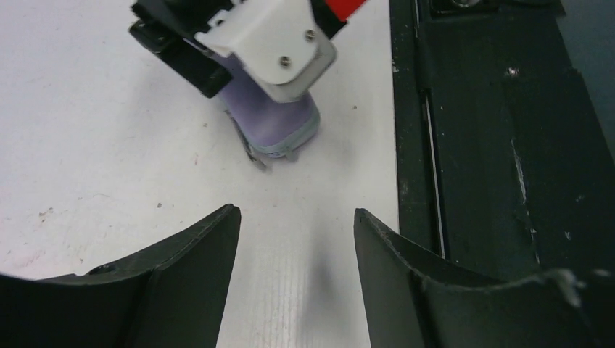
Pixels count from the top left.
### What is the distance between the pouch near 272,117 and the surface at 44,80, measured point to point?
about 350 mm

### What is the distance between the surface at 433,56 and the black base rail near 493,145, measured point to point?
about 112 mm

### What is the distance between the surface at 337,161 and the surface at 433,135, measured point to point?
about 91 mm

### What is the distance between the surface at 475,325 and the surface at 574,135, measured point to point?
about 300 mm

### Range to the pouch near 272,117?
about 266 mm

### Guess how far the surface at 155,304 is from the lens.
about 69 mm

